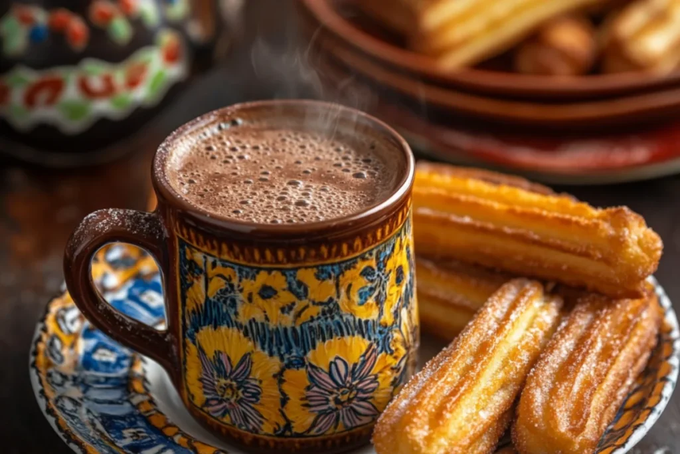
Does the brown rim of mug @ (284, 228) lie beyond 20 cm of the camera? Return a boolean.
true
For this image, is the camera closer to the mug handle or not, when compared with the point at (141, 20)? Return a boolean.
true
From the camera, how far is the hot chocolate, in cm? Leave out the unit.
40.9
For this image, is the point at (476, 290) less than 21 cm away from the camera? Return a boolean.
false
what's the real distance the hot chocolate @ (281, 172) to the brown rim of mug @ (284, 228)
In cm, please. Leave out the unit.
5.4
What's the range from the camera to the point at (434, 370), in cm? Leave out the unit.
38.9
